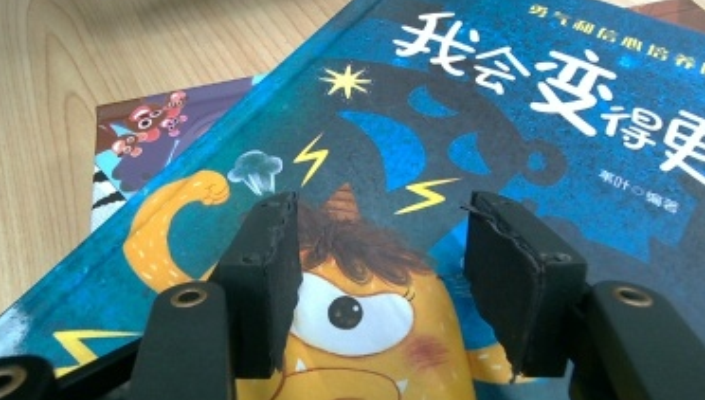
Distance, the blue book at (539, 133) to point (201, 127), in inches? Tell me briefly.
A string stretched from the blue book at (539, 133) to point (201, 127) would measure 4.5in.
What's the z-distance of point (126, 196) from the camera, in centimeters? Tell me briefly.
In this image, the depth of point (126, 196) is roughly 13.1cm.
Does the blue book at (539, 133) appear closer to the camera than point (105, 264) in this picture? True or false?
false
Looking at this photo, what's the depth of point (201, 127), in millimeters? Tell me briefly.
Looking through the camera, point (201, 127) is about 146mm away.
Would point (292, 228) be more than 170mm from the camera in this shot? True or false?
false
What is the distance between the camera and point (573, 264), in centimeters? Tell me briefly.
The distance between the lens and point (573, 264) is 6.6cm.
